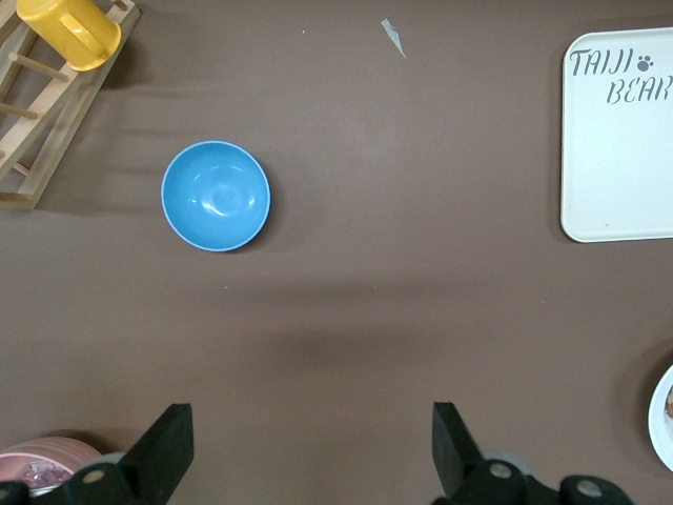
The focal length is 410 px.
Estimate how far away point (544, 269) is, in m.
0.56
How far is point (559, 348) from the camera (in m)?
0.57
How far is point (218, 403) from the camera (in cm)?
59.0
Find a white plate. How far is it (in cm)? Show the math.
Pixel: (617, 73)
Opposite edges: (617, 32), (617, 239)
Size in pixels = 239 - 32 = 207 px
Real size ≈ 26.5 cm
Distance = focal length · real size / size in pixels = 410 · 26.5 / 207 = 52.5 cm
